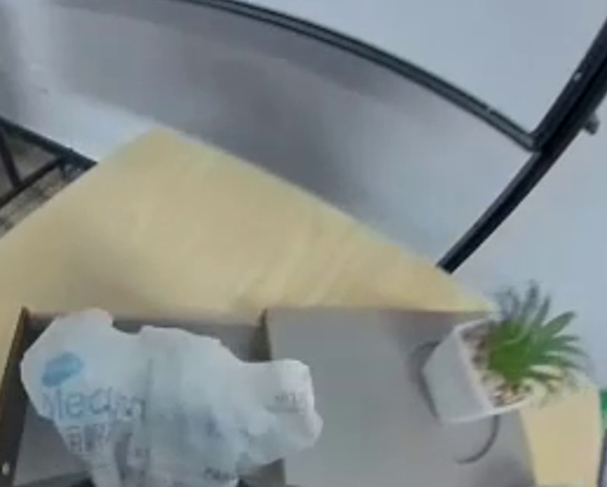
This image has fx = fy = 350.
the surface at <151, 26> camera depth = 86.6 cm
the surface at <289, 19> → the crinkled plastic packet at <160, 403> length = 51.6 cm
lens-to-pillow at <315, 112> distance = No pillow in this image
